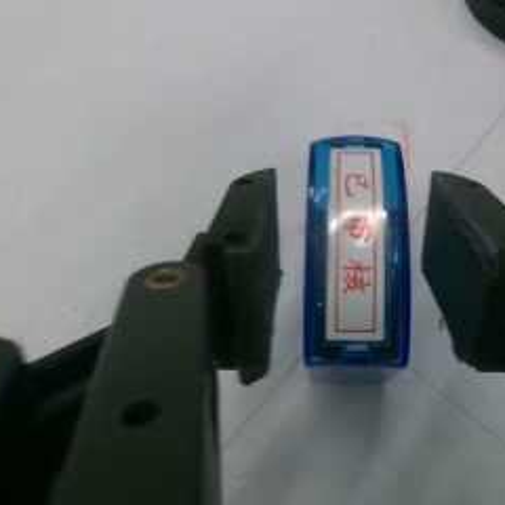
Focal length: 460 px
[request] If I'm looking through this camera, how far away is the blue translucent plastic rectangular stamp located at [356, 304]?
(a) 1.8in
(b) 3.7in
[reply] (b)
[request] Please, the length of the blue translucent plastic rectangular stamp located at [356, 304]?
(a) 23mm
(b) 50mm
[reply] (b)
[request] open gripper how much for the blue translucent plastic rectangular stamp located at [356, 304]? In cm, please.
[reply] 2.1cm
